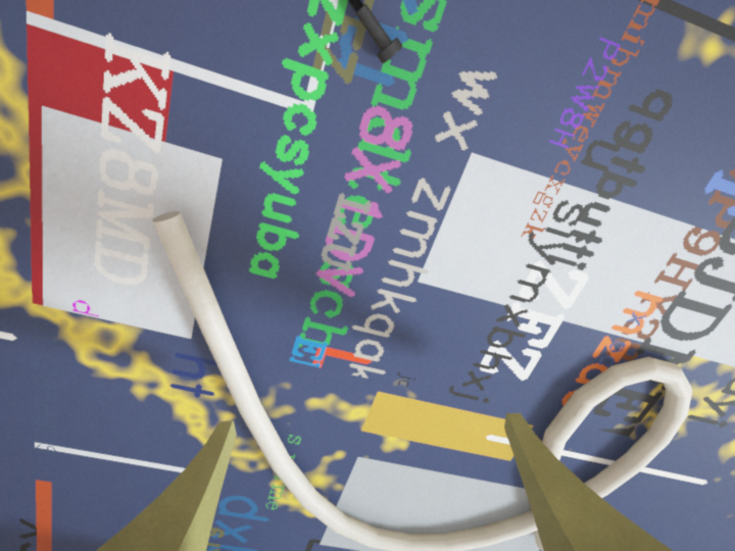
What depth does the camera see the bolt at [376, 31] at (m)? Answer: Approximately 0.095 m
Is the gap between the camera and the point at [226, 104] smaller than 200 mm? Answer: Yes
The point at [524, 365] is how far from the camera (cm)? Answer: Approximately 14.4 cm
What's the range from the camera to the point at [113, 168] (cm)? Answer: Approximately 11.0 cm
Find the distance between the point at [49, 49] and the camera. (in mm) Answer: Approximately 98 mm
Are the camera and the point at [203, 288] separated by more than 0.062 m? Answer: Yes
